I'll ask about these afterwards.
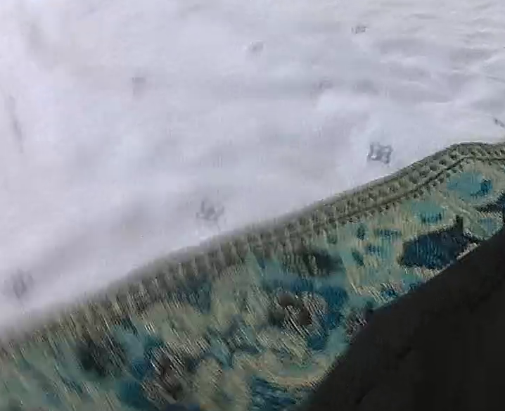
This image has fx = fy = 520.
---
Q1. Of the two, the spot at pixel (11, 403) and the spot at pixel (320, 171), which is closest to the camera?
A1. The spot at pixel (11, 403)

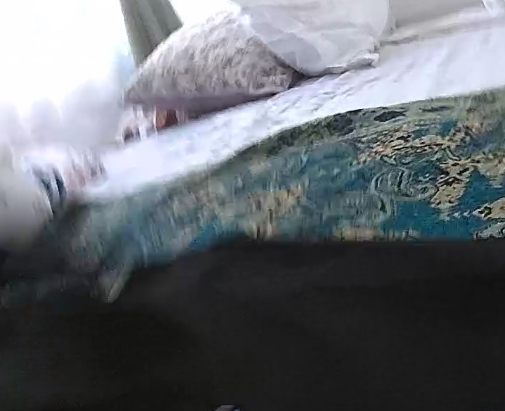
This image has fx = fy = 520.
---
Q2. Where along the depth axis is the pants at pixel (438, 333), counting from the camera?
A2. 200 mm

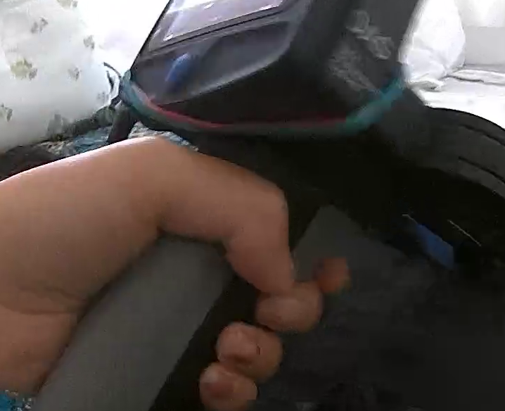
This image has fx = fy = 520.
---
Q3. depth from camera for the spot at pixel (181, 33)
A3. 147 mm

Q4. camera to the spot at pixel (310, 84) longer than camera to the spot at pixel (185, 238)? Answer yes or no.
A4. No

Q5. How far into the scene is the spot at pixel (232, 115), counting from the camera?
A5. 124 mm

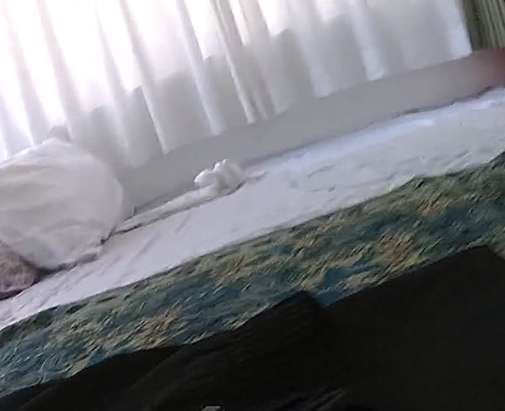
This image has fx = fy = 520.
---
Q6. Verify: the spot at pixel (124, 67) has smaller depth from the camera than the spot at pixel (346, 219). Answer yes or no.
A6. No

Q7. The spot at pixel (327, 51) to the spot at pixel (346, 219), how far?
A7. 1281 mm

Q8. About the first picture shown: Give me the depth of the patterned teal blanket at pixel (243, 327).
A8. 168 mm

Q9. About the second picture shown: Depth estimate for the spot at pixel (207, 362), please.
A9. 248 mm

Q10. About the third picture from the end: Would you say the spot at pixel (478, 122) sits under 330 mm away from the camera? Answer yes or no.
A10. No

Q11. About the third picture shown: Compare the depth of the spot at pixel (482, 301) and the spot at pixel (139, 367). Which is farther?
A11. The spot at pixel (482, 301)

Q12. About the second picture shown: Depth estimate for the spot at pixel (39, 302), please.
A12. 431 mm

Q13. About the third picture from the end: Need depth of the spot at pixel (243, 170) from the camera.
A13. 585 mm

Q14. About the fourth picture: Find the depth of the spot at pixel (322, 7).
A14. 1753 mm

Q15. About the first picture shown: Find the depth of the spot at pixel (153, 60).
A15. 362 mm

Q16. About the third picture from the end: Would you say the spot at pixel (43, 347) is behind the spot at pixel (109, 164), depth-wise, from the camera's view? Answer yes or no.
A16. No

